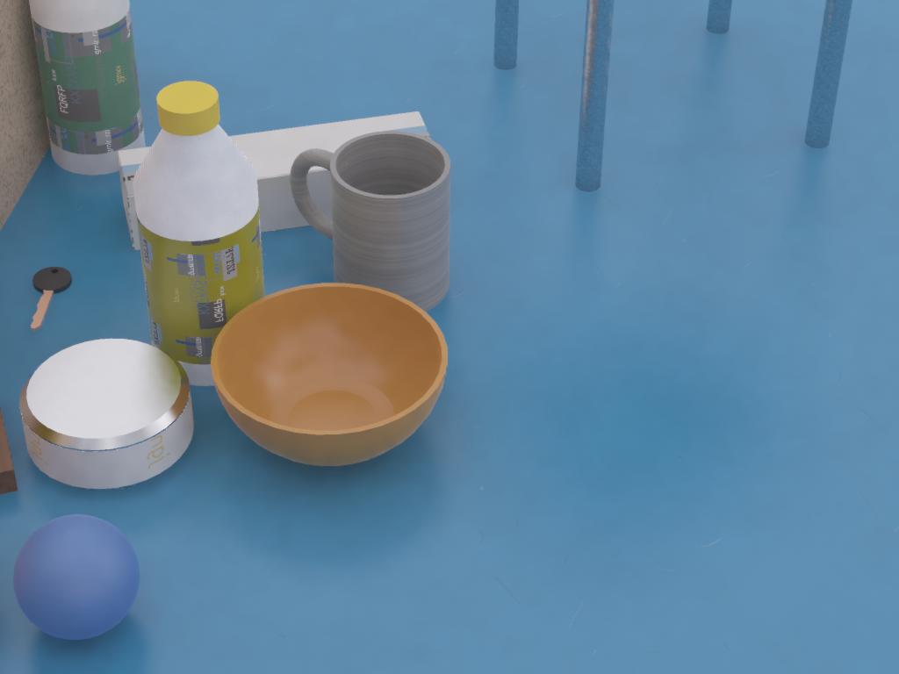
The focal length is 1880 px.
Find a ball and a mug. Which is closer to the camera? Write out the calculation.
Ball: pixel (76, 577), depth ≈ 82.5 cm
Mug: pixel (384, 225), depth ≈ 100.5 cm
Compare the depths: 82.5 < 100.5
Closer to the camera: ball
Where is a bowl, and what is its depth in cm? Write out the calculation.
Location: (329, 371)
Edge pixels: (212, 374), (445, 374)
Size in the image = 445 - 212 = 233 px
Physical size ≈ 11.6 cm
Distance from the camera = focal length × physical size / size in the image = 1880 × 11.6 / 233 = 93.6 cm
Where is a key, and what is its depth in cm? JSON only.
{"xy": [48, 286], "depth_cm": 106.0}
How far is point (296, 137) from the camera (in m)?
1.115
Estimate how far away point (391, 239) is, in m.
1.011
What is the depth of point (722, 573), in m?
0.897
